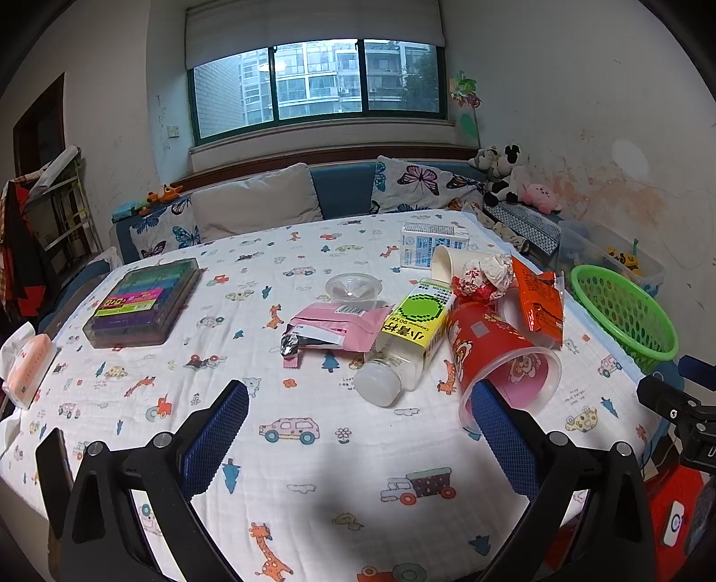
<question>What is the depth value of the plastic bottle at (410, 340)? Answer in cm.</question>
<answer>24.4 centimetres</answer>
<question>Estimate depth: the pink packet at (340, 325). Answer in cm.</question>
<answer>26.5 centimetres</answer>
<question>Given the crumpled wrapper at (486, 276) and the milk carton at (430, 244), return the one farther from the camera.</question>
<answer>The milk carton</answer>
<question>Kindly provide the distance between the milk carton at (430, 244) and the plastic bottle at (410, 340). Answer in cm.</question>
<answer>21.4 centimetres</answer>
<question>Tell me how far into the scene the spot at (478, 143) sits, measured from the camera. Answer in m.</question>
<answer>1.508 metres</answer>
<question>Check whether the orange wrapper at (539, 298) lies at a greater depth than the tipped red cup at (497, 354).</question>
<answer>Yep</answer>
